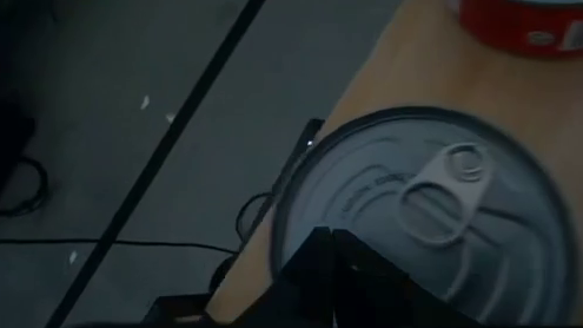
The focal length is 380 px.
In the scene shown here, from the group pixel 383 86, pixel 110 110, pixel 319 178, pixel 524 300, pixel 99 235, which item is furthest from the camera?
pixel 110 110

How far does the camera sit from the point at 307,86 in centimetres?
115.4

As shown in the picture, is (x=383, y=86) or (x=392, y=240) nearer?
(x=392, y=240)

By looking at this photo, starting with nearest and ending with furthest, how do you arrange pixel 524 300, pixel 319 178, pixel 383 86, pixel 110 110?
pixel 524 300
pixel 319 178
pixel 383 86
pixel 110 110

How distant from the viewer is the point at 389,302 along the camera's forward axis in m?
0.064

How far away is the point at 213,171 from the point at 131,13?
2.690 feet

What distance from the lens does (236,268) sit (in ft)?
0.532

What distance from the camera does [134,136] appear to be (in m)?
1.392

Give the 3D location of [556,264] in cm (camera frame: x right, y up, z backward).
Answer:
(6.9, -2.6, -9.5)

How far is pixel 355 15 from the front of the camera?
114.8 centimetres

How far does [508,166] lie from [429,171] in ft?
0.071

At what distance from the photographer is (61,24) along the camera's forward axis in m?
1.723

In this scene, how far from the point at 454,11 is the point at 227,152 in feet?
3.615

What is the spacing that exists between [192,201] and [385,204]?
1.168 m

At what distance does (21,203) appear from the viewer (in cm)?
149.3

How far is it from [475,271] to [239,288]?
0.095 metres

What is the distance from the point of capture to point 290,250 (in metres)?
0.120

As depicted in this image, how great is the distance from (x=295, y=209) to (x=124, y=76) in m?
1.551

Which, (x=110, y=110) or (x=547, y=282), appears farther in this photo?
(x=110, y=110)

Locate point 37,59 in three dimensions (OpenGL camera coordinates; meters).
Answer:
(-1.124, 0.459, -1.730)

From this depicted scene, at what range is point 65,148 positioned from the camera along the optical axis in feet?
4.961

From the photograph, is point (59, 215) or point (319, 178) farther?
point (59, 215)

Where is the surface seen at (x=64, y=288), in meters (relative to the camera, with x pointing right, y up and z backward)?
(-0.795, -0.435, -1.328)
